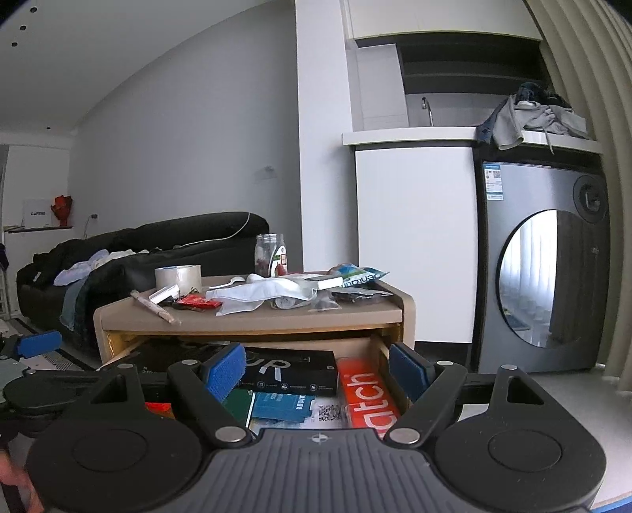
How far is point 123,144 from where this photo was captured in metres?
2.275

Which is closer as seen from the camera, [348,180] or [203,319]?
[203,319]

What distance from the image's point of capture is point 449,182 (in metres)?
0.932

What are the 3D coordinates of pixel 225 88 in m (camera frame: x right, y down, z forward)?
(-0.687, -1.430, 1.788)

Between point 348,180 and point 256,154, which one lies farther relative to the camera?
point 256,154

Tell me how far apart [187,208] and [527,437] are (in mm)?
2336

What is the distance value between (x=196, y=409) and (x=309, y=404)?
0.901 feet

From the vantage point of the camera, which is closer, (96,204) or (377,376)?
(377,376)

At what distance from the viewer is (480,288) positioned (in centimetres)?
93.1

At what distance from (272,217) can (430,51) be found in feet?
4.696

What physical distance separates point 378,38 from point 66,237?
4.111m

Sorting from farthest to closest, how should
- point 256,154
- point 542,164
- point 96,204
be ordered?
point 96,204
point 256,154
point 542,164

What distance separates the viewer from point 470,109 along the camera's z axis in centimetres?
132.3

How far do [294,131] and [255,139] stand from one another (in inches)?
11.07

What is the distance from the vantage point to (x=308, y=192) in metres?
1.235

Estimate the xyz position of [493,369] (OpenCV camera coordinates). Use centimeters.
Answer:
(64.6, 33.2, 90.9)

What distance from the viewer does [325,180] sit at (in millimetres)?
1203

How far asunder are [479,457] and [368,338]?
0.373 meters

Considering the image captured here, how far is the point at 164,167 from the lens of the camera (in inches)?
82.58

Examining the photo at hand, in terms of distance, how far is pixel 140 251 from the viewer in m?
1.819

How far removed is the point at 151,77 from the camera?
2027mm

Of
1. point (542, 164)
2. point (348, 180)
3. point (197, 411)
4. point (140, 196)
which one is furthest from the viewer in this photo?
point (140, 196)

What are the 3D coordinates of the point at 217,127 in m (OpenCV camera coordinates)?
(-0.732, -1.115, 1.867)
